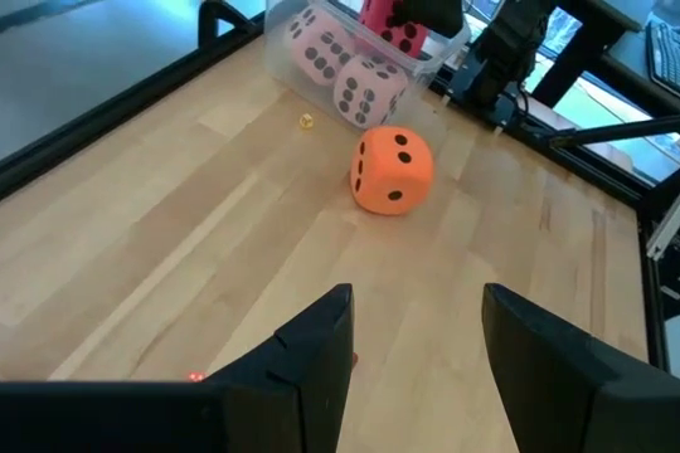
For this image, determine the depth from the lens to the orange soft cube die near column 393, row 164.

It's 17.9 inches away.

